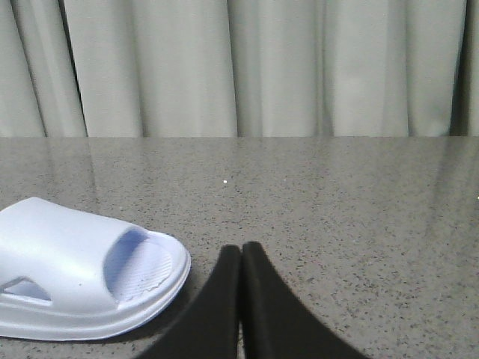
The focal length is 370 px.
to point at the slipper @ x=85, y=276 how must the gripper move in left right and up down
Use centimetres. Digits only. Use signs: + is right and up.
(-9.0, -6.1)

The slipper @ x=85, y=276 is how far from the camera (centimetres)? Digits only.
21.4

